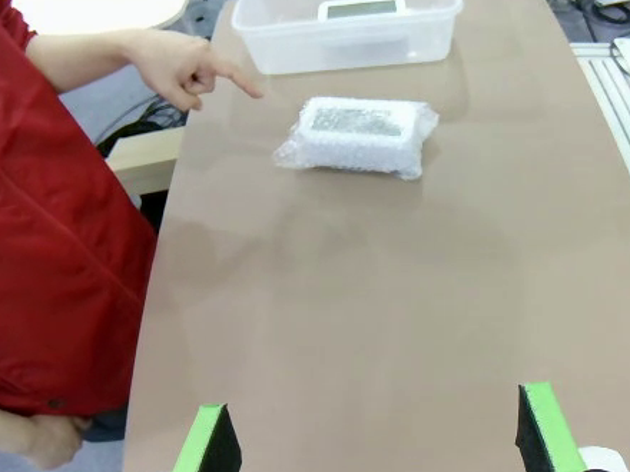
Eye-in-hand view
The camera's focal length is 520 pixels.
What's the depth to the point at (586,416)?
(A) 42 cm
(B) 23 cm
A

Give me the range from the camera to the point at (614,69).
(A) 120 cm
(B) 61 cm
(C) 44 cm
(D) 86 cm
D

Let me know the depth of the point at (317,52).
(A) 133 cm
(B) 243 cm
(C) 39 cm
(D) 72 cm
D

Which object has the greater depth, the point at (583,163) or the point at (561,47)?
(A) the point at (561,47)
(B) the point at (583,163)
A

